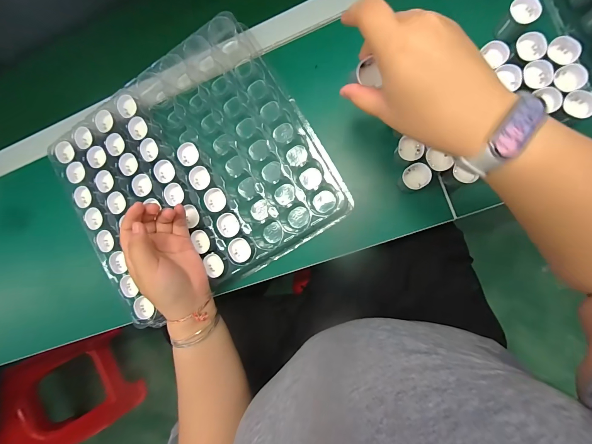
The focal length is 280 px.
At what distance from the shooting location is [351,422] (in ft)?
0.669

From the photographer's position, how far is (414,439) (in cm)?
17.1

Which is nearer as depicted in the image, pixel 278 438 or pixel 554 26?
pixel 278 438

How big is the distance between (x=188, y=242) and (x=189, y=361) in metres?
0.141

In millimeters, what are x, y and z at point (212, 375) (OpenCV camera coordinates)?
(-100, 183, 334)

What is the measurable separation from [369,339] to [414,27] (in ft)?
0.791

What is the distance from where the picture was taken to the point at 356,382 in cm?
22.3

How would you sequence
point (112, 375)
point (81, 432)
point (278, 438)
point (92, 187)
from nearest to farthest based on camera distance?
point (278, 438) → point (92, 187) → point (81, 432) → point (112, 375)

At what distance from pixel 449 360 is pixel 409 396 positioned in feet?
0.137

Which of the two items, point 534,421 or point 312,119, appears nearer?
point 534,421

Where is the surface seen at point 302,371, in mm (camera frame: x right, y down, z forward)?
(6, 142, 267)

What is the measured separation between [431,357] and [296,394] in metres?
0.122

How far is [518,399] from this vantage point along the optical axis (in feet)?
0.527

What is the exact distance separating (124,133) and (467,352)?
18.16 inches

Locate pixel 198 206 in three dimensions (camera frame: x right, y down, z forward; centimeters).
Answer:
(-12.7, -2.0, 36.4)

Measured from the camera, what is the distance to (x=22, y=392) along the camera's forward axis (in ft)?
2.721

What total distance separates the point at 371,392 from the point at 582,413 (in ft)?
0.376

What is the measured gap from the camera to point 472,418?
0.162 m

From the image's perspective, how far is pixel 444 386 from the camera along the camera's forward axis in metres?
0.188

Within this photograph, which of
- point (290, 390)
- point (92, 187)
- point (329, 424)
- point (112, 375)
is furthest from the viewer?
point (112, 375)

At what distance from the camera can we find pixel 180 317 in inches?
12.33

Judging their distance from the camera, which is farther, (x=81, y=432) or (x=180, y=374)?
(x=81, y=432)

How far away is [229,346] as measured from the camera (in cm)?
35.1
